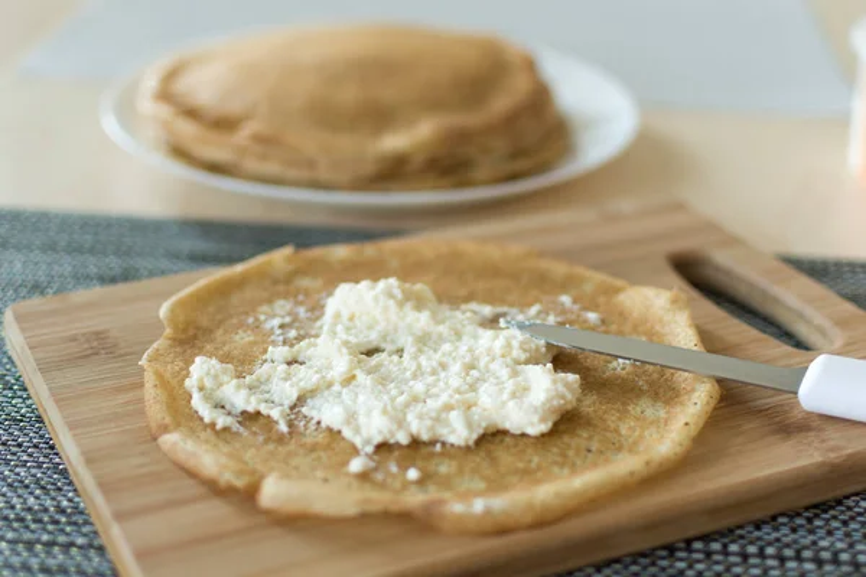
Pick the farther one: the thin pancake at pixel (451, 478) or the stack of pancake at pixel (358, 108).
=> stack of pancake
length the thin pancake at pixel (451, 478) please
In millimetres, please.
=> 176
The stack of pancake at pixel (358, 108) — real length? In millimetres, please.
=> 204
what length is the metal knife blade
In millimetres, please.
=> 98
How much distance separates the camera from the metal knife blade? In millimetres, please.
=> 542
